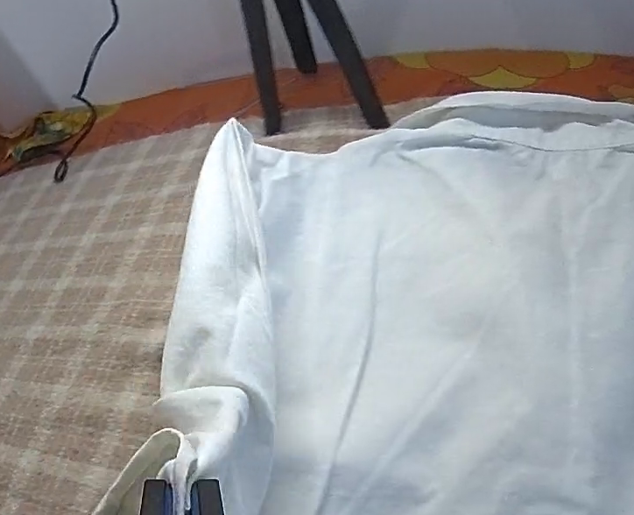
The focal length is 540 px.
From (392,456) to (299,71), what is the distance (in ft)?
1.027

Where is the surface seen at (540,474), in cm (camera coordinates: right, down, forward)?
(8.2, 6.9, 16.5)

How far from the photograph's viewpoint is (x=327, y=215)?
276mm

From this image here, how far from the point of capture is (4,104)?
49.3cm

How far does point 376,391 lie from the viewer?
0.205 meters

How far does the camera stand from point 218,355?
0.562ft

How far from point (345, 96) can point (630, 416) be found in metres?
0.274

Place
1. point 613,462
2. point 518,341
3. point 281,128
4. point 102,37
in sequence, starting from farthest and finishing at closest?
point 102,37
point 281,128
point 518,341
point 613,462

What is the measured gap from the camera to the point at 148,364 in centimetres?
24.9

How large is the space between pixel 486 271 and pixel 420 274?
0.030 m

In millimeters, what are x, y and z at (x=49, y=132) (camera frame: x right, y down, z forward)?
(-254, -133, 476)

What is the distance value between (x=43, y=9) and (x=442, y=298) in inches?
16.49

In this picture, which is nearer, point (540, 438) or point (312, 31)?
point (540, 438)

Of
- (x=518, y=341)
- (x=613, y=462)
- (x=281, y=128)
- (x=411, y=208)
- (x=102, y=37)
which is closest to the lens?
(x=613, y=462)

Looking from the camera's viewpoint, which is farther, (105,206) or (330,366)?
(105,206)

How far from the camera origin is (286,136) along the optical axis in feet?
1.131

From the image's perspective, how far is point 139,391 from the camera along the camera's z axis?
0.784 ft

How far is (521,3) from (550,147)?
15.4 centimetres

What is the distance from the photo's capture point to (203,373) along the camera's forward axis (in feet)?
0.544

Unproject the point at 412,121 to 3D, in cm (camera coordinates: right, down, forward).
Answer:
(5.6, -7.8, 29.9)

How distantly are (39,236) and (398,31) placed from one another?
1.033 ft

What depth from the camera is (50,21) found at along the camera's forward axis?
41.8 centimetres
